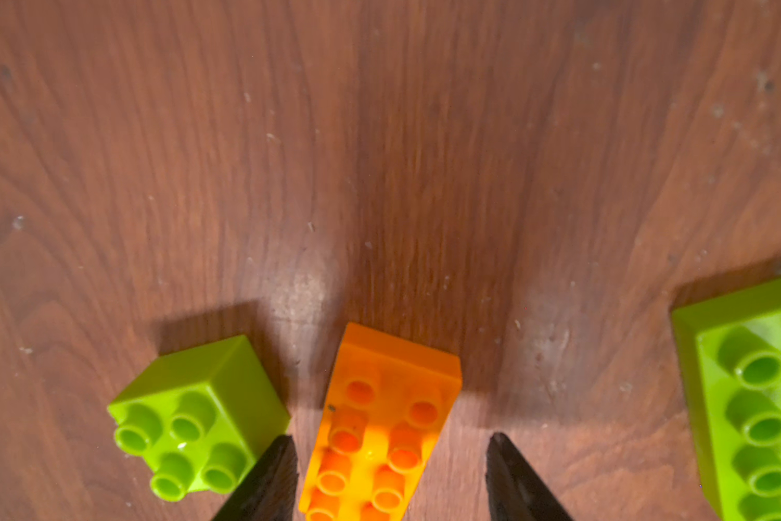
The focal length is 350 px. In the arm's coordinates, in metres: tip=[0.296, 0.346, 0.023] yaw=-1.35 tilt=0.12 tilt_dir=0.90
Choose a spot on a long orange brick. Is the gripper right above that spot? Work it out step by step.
Long orange brick: at (381, 437)
Going straight down, the gripper lands at: (397, 457)
Error right in the picture ≈ -0.004 m
Error up in the picture ≈ 0.008 m
Picture right, in the arm's axes = (cos(yaw), sin(yaw)) = (cos(-1.35), sin(-1.35)) = (0.219, -0.976)
Picture up, in the arm's axes = (-sin(yaw), cos(yaw)) = (0.976, 0.219)
Move = error right × picture right + error up × picture up = -0.004 × (0.219, -0.976) + 0.008 × (0.976, 0.219) = (0.007, 0.006) m
Target = tip + move = (0.296, 0.346) + (0.007, 0.006) = (0.303, 0.352) m
Distance to move = √(0.007² + 0.006²) = 0.009 m
Lined up (within 0.02 m)? 0.009 < 0.02, so yes
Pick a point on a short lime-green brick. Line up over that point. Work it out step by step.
Short lime-green brick: at (198, 419)
Going straight down, the gripper lands at: (397, 457)
Error right in the picture ≈ -0.046 m
Error up in the picture ≈ 0.019 m
Picture right, in the arm's axes = (cos(yaw), sin(yaw)) = (cos(-1.35), sin(-1.35)) = (0.219, -0.976)
Picture up, in the arm's axes = (-sin(yaw), cos(yaw)) = (0.976, 0.219)
Move = error right × picture right + error up × picture up = -0.046 × (0.219, -0.976) + 0.019 × (0.976, 0.219) = (0.008, 0.049) m
Target = tip + move = (0.296, 0.346) + (0.008, 0.049) = (0.304, 0.395) m
Distance to move = √(0.008² + 0.049²) = 0.050 m
Lined up already (within 0.02 m)? 0.050 ≥ 0.02, so no
